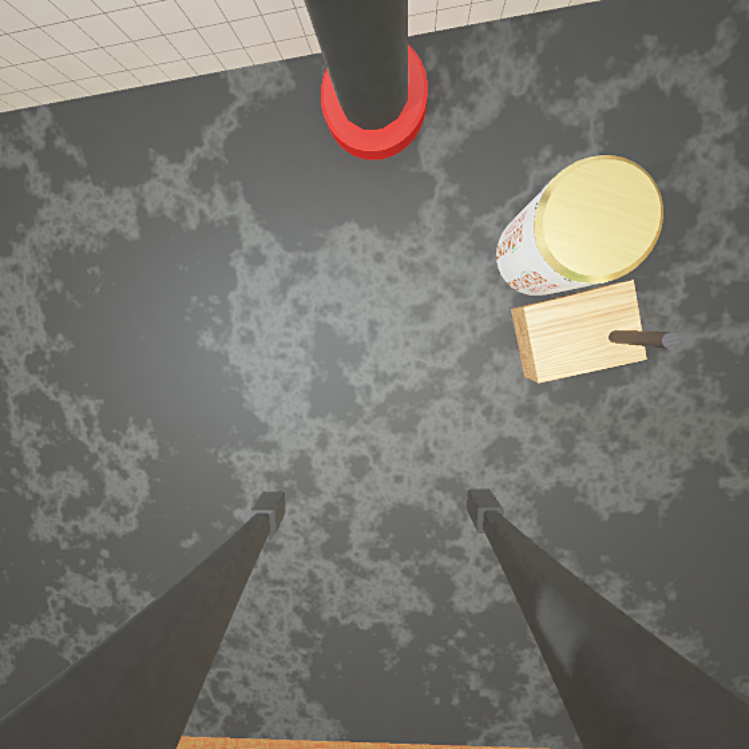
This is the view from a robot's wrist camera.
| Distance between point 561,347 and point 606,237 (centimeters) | 10.0 centimeters |
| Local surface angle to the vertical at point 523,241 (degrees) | 0 degrees |
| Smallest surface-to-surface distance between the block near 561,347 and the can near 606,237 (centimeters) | 0.5 centimeters |
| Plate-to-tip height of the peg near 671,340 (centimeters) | 6.4 centimeters |
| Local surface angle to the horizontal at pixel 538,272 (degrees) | 90 degrees |
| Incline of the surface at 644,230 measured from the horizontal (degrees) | 0 degrees |
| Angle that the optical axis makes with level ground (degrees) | 80 degrees |
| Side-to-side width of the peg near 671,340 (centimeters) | 1.1 centimeters |
